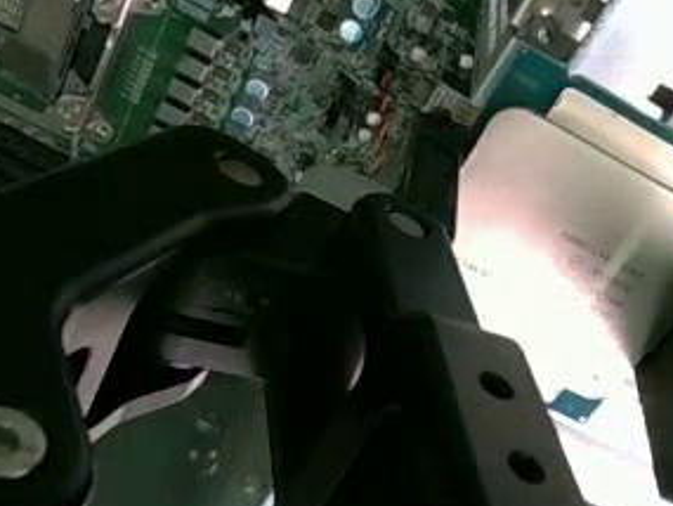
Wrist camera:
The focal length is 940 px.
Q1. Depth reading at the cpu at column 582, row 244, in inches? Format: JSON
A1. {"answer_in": 6}

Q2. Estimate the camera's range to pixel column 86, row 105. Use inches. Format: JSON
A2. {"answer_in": 14}

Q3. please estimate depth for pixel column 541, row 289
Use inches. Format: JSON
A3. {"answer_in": 6}

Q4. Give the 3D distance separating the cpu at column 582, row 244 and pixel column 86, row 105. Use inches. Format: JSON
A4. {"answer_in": 10}

